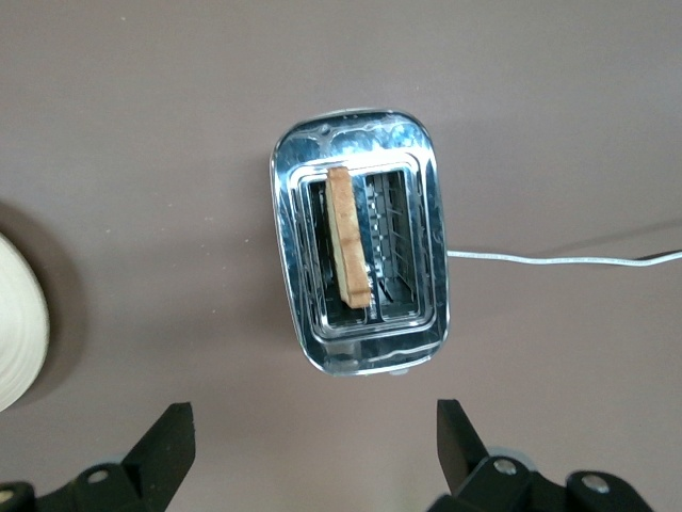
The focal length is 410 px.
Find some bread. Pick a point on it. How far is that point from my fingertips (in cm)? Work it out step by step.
Where the fingertips would meet: pixel (316, 407), depth ≈ 16.4 cm
Bread: pixel (350, 237), depth ≈ 33.3 cm
Ahead = object depth - fingertip depth = 33.3 - 16.4 = 16.9 cm
Right of the fingertips ≈ 1.6 cm
Down from the fingertips ≈ -7.6 cm
Straight-line distance = sqrt(ahead^2 + right^2 + down^2) = sqrt(16.9^2 + 1.6^2 + (-7.6)^2) = 18.6 cm
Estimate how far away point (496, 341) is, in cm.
60.0
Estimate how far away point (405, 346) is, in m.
0.399
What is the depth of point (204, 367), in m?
0.584
